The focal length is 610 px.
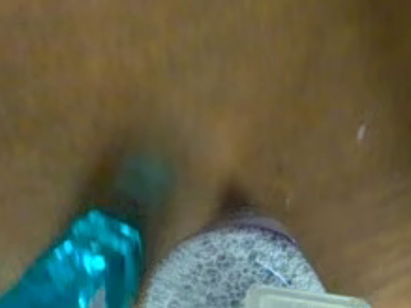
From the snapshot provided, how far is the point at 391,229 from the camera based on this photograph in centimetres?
22.8

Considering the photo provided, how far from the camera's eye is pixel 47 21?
24.3 centimetres

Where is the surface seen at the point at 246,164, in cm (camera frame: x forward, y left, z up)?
(23.5, -1.6, -0.4)

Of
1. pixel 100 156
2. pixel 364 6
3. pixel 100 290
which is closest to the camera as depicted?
pixel 100 290

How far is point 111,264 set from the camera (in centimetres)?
21.5

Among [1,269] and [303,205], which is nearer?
[303,205]

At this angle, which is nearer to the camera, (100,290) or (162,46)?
(100,290)

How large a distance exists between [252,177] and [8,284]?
11.1 cm

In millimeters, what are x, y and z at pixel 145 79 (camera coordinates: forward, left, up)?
(239, 22, 28)

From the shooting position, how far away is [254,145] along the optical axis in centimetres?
23.4

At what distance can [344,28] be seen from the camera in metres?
0.224

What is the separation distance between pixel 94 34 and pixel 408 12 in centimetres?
11.8

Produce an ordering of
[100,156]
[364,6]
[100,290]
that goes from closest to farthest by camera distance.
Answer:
[100,290] < [364,6] < [100,156]

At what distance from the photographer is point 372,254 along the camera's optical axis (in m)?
0.230

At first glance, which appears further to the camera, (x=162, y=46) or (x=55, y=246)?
(x=162, y=46)

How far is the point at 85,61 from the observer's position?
242 millimetres

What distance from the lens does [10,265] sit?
256mm

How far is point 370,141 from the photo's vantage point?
0.226 m

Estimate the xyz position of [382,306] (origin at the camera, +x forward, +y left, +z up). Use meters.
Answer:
(0.232, -0.069, -0.060)

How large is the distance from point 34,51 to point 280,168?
10.6 cm

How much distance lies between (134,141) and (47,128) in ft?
0.115

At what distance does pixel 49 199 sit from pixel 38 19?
70mm

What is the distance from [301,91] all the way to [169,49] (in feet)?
0.172
